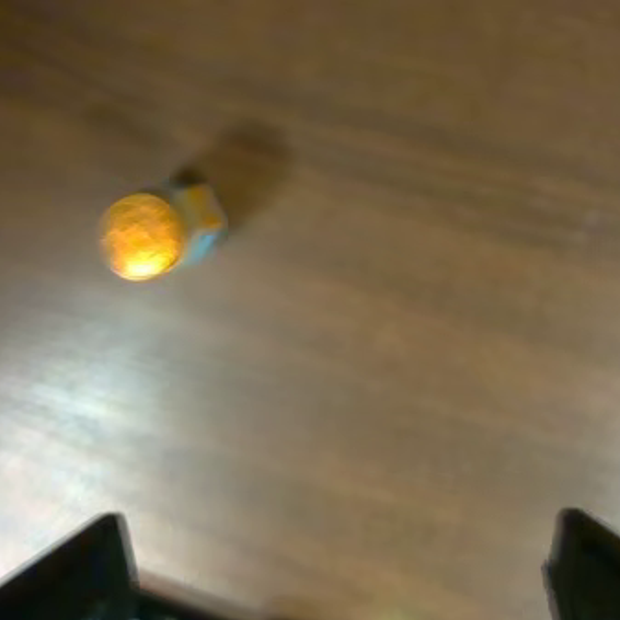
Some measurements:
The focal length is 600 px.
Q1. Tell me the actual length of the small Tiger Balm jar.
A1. Roughly 6.4 cm.

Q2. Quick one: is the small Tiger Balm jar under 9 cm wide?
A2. Yes.

